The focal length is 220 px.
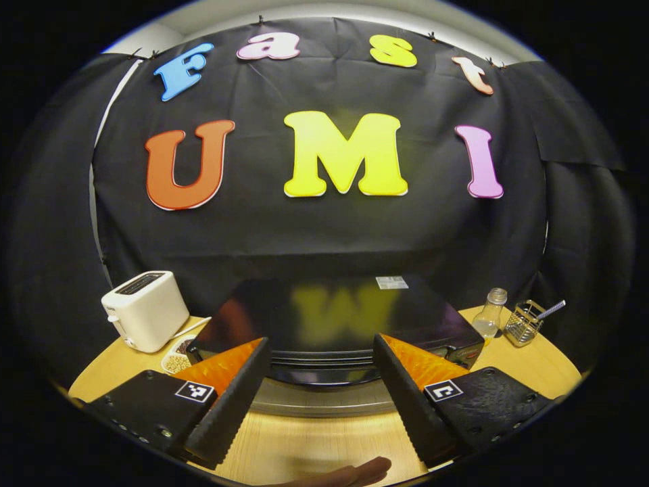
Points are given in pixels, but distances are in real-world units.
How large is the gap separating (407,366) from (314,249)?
43.0 centimetres

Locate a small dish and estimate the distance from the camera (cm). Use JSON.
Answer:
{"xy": [178, 355], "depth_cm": 30.0}

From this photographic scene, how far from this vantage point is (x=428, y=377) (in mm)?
75

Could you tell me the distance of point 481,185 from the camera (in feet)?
1.601

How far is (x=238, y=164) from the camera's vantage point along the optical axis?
46.9cm

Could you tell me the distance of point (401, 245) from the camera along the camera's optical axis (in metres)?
0.518

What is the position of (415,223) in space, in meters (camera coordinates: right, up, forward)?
(0.229, 0.058, 0.509)

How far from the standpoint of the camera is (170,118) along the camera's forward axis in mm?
418

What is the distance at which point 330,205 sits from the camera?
1.625 feet

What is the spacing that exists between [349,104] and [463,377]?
2.079ft

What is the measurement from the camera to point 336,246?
1.679 ft

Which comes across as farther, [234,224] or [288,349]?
[234,224]

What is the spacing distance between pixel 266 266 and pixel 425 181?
0.469 m

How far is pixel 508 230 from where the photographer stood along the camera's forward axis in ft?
1.715

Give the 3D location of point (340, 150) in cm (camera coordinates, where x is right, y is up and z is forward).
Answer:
(3.8, 25.5, 47.7)

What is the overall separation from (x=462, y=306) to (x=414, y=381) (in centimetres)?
66.9

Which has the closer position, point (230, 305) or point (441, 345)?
point (441, 345)

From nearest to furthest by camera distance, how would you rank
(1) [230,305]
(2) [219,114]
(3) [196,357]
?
1. (3) [196,357]
2. (1) [230,305]
3. (2) [219,114]

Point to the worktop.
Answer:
[313, 446]

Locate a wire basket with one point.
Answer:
(524, 322)
